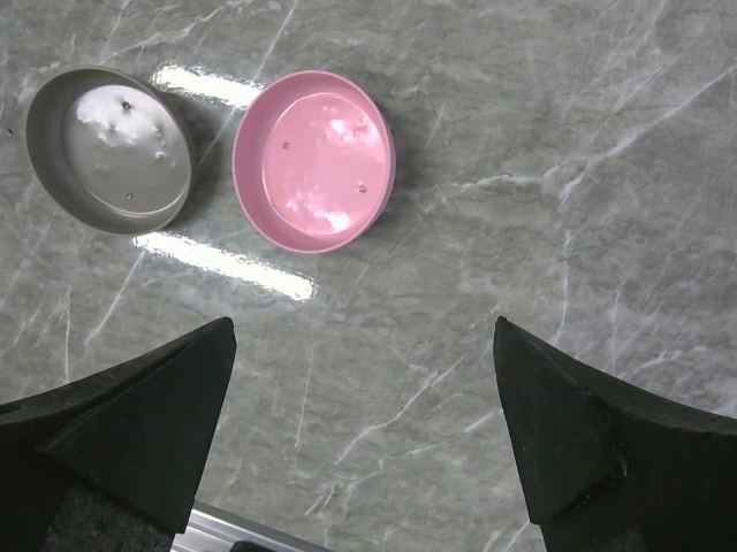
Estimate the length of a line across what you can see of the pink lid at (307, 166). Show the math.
Real span: about 11.0 cm
Endpoints: (253, 222), (372, 102)
Span in the image = sqrt((372 - 253)^2 + (222 - 102)^2) = 169 px
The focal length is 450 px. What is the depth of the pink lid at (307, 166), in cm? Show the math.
Depth = focal length * real span / span in the image = 450 * 11.0 / 169 = 29.3 cm
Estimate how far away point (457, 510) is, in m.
0.34
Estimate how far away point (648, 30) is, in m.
0.27
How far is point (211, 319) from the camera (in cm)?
34.6
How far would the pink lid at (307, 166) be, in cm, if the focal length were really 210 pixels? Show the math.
Depth = focal length * real span / span in the image = 210 * 11.0 / 169 = 13.7 cm
